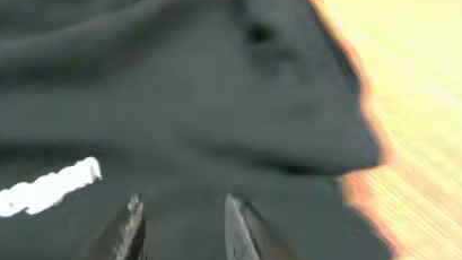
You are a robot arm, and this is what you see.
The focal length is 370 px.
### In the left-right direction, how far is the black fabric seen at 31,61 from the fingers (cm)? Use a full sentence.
For the fingers to line up with the black fabric seen at 31,61, the hand should shift 7.2 centimetres left.

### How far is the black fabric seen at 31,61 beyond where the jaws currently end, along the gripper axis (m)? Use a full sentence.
Looking down the gripper's axis, the fingertips are behind the black fabric seen at 31,61 by 0.076 metres.

